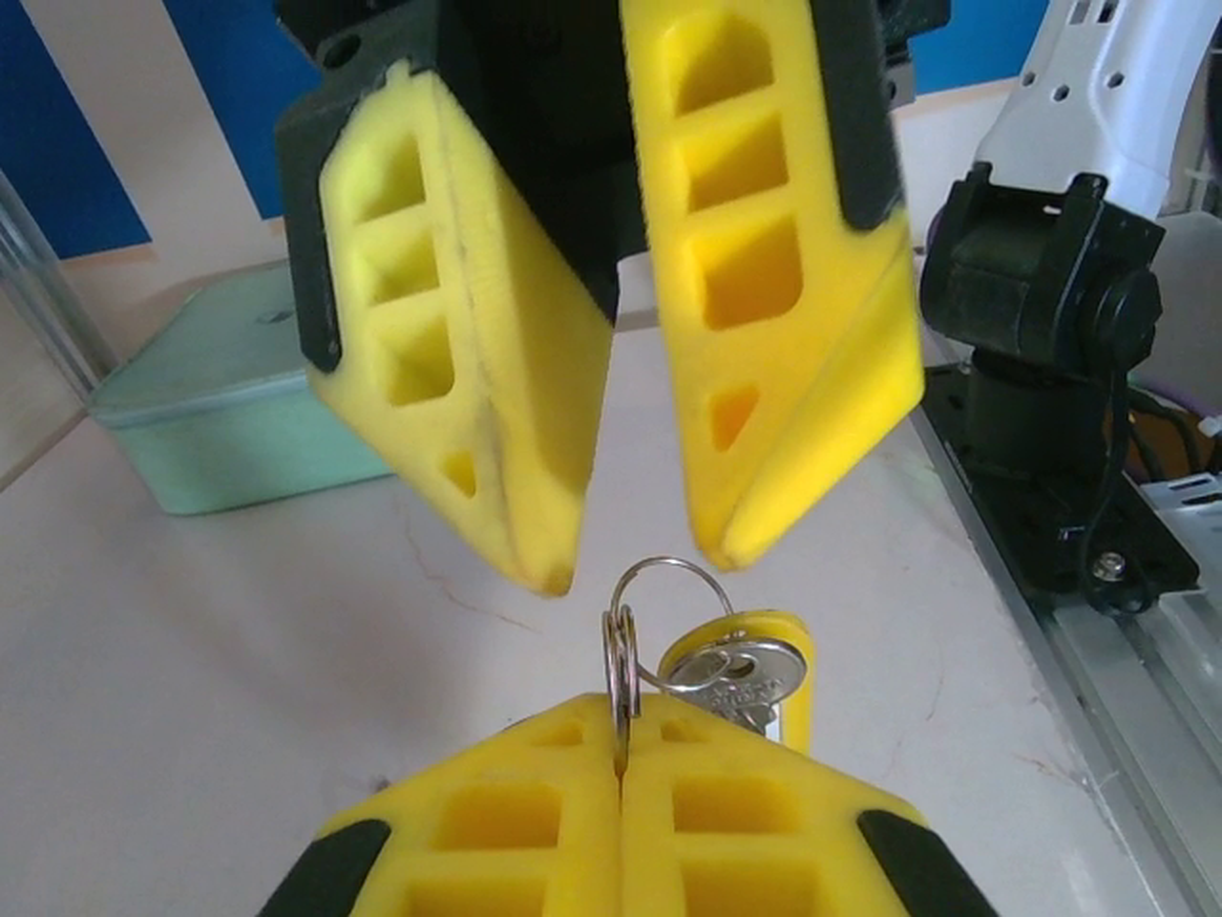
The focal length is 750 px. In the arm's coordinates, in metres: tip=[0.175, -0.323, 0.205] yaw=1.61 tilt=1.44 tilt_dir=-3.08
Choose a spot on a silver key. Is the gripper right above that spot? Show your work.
Silver key: pixel (736, 677)
Going straight down, the gripper lands: below the image
Error right in the image ≈ 0.015 m
Error up in the image ≈ 0.013 m
Image right, in the arm's axes = (cos(yaw), sin(yaw)) = (cos(1.61), sin(1.61)) = (-0.039, 0.999)
Image up, in the arm's axes = (-sin(yaw), cos(yaw)) = (-0.999, -0.039)
Move = error right · image right + error up · image up = 0.015 · (-0.039, 0.999) + 0.013 · (-0.999, -0.039) = (-0.014, 0.014) m
Goal = tip + move = (0.175, -0.323) + (-0.014, 0.014) = (0.161, -0.309) m
Length of the move = √((-0.014)² + 0.014²) = 0.01980 m
Lined up (within 0.02 m)? 0.01980 < 0.02, so yes
